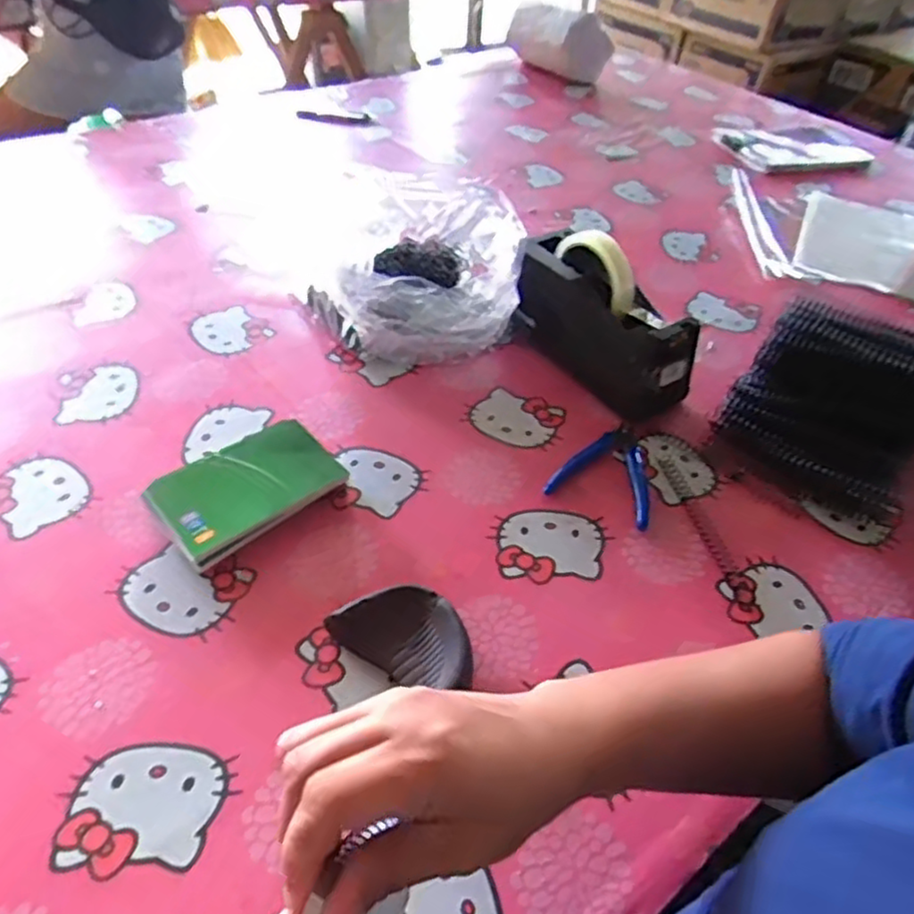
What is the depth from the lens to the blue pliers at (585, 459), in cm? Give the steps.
Edges: (544, 487), (649, 486)
Real size parallel to the image plane ≈ 9.1 cm
Apparent size = √((649 − 544)² + (487 − 486)²) = 105 px
Focal length ≈ 690 px
Depth = focal length × real size ÷ apparent size = 690 × 9.1 ÷ 105 = 59.8 cm
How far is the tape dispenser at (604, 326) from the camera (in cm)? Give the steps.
Edges: (526, 243), (685, 398)
Real size parallel to the image plane ≈ 21.4 cm
Apparent size = √((685 − 526)² + (398 − 243)²) = 222 px
Depth = focal length × real size ÷ apparent size = 690 × 21.4 ÷ 222 = 66.5 cm
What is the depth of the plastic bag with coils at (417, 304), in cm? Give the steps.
Edges: (309, 268), (520, 268)
Real size parallel to the image plane ≈ 21.3 cm
Apparent size = 520 − 309 = 211 px
Depth = focal length × real size ÷ apparent size = 690 × 21.3 ÷ 211 = 69.7 cm
